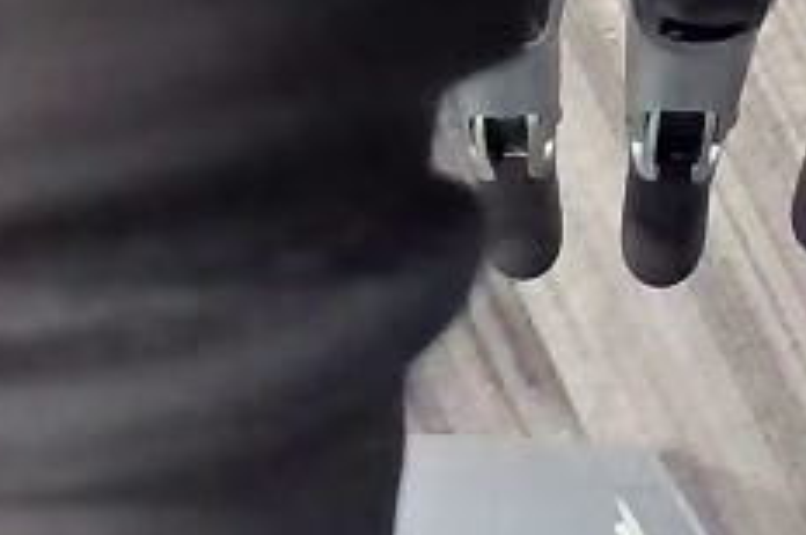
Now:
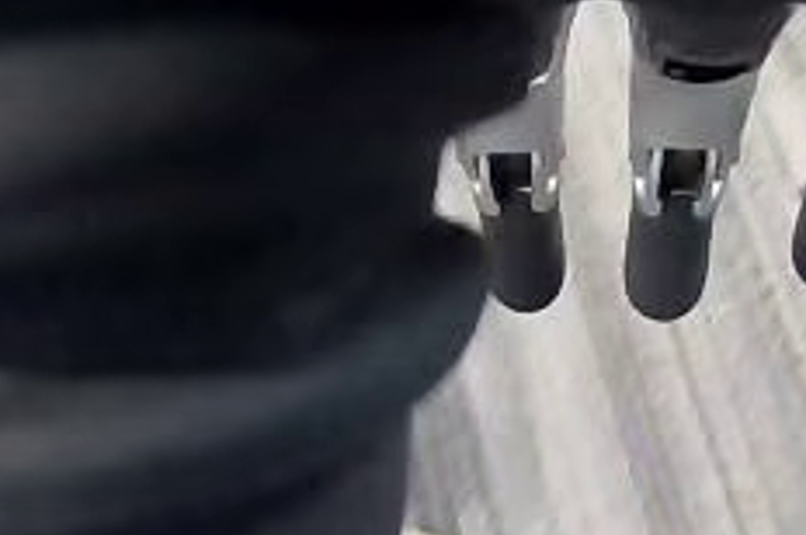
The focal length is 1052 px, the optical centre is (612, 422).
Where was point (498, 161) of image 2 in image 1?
on the gripper
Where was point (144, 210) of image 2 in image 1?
on the gripper
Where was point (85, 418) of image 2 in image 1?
on the gripper
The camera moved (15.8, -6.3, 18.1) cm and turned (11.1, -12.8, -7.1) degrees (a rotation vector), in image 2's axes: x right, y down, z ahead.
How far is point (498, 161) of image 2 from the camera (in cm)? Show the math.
Match in image 1: it moves with the camera, so can't triangulate
Depth ≈ 15.2 cm
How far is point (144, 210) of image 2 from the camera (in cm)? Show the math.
Match in image 1: it moves with the camera, so can't triangulate
Depth ≈ 4.8 cm
